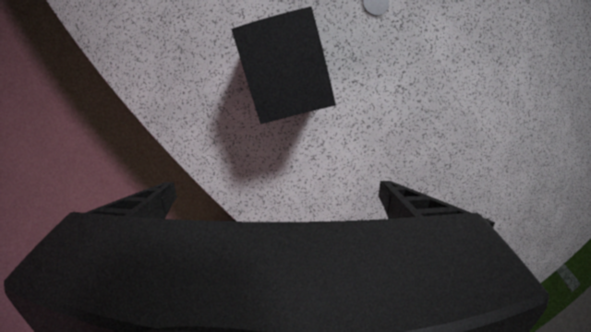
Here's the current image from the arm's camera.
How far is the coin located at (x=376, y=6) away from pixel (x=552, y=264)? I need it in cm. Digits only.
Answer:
53.6
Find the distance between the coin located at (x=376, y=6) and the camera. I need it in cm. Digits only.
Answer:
19.0
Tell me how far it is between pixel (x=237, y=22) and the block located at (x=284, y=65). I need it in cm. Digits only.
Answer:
8.8
